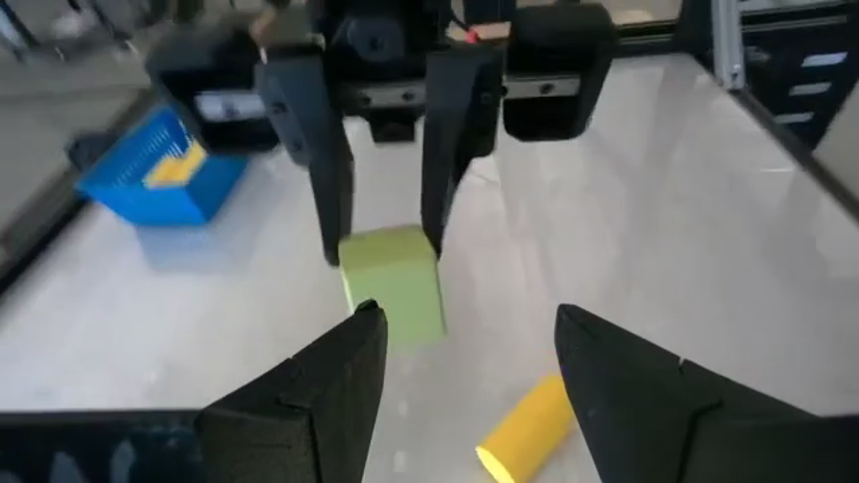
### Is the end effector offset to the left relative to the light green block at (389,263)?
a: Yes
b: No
b

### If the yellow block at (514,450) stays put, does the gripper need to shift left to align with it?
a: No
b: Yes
a

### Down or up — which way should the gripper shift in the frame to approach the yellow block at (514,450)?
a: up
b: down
b

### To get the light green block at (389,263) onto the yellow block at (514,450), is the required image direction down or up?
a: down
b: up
a

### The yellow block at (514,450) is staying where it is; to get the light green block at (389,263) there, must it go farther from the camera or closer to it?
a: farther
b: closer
a

